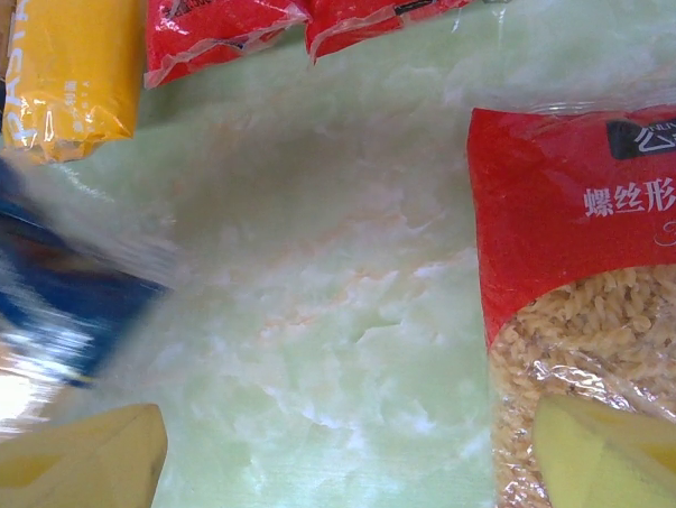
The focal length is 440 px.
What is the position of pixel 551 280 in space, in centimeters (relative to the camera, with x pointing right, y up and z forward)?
(9.0, -1.1, 18.4)

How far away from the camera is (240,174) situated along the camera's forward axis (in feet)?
0.924

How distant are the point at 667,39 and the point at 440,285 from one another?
0.174 m

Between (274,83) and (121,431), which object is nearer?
(121,431)

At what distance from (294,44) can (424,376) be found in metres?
0.224

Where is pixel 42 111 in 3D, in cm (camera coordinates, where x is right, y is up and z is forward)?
(-14.6, 7.0, 21.4)

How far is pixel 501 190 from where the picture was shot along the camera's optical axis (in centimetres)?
20.2

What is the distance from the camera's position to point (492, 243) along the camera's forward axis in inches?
7.98

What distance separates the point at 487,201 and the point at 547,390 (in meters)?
0.088

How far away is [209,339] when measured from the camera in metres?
0.268

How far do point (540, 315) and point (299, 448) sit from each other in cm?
14.5

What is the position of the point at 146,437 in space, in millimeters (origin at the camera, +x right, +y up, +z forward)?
(-38, -37, 87)

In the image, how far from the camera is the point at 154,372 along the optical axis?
0.275m

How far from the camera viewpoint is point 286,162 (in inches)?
10.77

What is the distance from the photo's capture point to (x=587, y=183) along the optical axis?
18.3cm

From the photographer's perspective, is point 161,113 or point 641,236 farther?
point 161,113

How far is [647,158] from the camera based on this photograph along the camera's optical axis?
0.580 feet

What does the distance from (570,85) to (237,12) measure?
17.6 centimetres

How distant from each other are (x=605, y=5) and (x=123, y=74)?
25.9 centimetres

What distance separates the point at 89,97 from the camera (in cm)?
20.8

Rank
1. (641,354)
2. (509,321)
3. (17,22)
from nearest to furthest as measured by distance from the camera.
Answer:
(641,354)
(509,321)
(17,22)

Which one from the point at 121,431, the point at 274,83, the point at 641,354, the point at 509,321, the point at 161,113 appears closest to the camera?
the point at 121,431

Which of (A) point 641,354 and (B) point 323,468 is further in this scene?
(B) point 323,468
